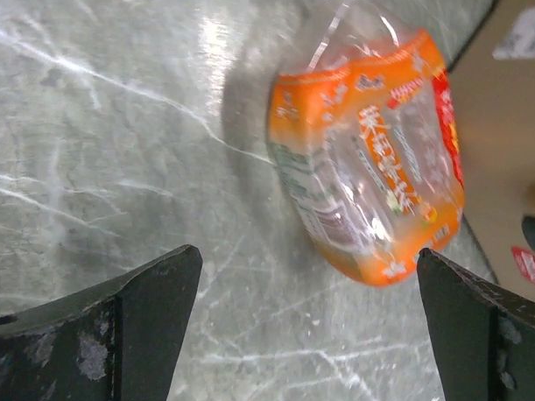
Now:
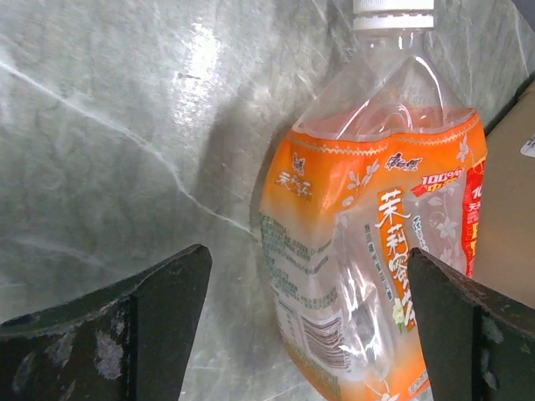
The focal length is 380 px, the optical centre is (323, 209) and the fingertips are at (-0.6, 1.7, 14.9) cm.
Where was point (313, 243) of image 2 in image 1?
[308, 151]
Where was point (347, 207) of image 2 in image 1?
[329, 123]
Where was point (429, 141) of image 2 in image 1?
[384, 61]
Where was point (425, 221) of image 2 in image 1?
[406, 128]
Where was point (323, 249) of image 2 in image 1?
[317, 155]
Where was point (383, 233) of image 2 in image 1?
[369, 142]
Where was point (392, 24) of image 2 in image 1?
out of view
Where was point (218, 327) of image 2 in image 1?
[262, 237]
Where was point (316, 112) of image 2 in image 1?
[295, 58]
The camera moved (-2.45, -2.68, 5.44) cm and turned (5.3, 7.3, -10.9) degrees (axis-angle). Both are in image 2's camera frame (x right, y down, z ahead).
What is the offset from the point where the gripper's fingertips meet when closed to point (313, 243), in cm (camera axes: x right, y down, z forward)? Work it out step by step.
Same point in image 1: (308, 151)
Lens distortion: small
With the camera's turn undone = (308, 151) rotated by (-5.3, -7.3, 10.9) degrees = (268, 180)
Disparity in y = 180 - 243 = -63 px
Pixels from centre = 180 - 209 = -29 px
Depth = (focal length × move down - pixels from centre × move ahead) / disparity = (380 × (-2.68) - (-29) × 5.44) / (-63) = (-1018.4 - (-157.76)) / (-63) = -860.64 / (-63) = 13.7 cm
Right of the camera = (x - centre x) × depth / focal length = (313 - 323) × 13.7 / 380 = -0.4 cm
Down from the camera = (y - centre y) × depth / focal length = (243 - 209) × 13.7 / 380 = 1.2 cm
From the fingertips = (right, down, depth) - fingertips = (-0.4, 1.2, 13.7) - (-0.6, 1.7, 14.9) = (0.2, -0.5, -1.2) cm
If I closed now, would that point be between the fingertips? maybe
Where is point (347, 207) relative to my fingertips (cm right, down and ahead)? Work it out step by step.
Same point in image 1: (329, 123)
Lens distortion: small
With the camera's turn undone = (329, 123) rotated by (-5.3, -7.3, 10.9) degrees = (294, 157)
Disparity in x = 294 - 347 = -53 px
Pixels from centre = 294 - 323 = -29 px
Depth = (focal length × move right - pixels from centre × move ahead) / disparity = (380 × (-2.45) - (-29) × 5.44) / (-53) = (-931 - (-157.76)) / (-53) = -773.24 / (-53) = 14.6 cm
Right of the camera = (x - centre x) × depth / focal length = (347 - 323) × 14.6 / 380 = 0.9 cm
Down from the camera = (y - centre y) × depth / focal length = (207 - 209) × 14.6 / 380 = -0.1 cm
From the fingertips = (right, down, depth) - fingertips = (0.9, -0.1, 14.6) - (-0.6, 1.7, 14.9) = (1.5, -1.8, -0.3) cm
If I closed now, would that point be between the fingertips? maybe
